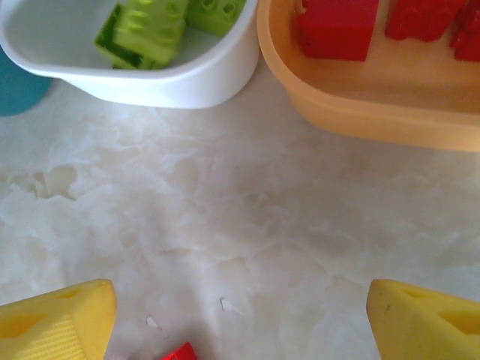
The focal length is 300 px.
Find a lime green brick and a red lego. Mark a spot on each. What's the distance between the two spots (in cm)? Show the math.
Lime green brick: at (151, 26), depth ≈ 18.4 cm
Red lego: at (335, 29), depth ≈ 16.5 cm
Offset in the image plane ≈ 11.0 cm
Depth offset = 18.4 - 16.5 = 1.9 cm
Distance = √(offset in the image plane² + depth offset²) = √(11.0² + 1.9²) = 11.2 cm
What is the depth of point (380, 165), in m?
0.177
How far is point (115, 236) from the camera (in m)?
0.205
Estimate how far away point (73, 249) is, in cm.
21.0
